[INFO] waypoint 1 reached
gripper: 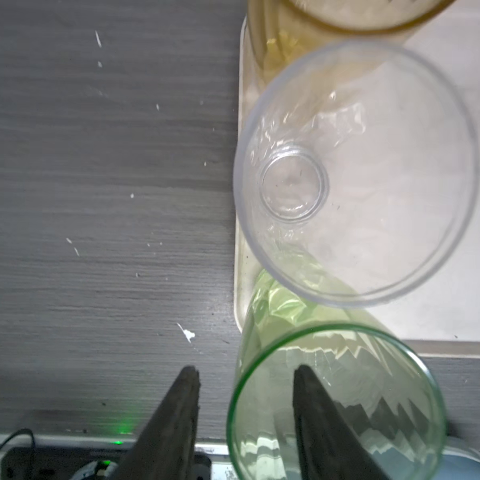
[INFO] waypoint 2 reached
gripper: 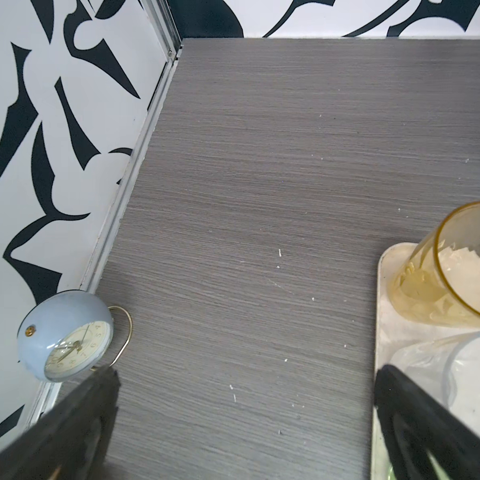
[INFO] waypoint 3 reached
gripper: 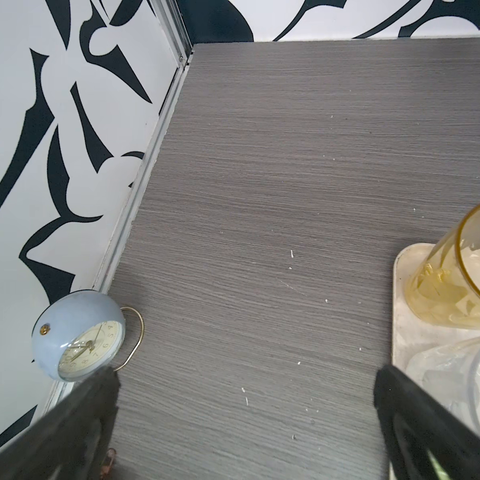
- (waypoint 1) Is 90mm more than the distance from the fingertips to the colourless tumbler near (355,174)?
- Nope.
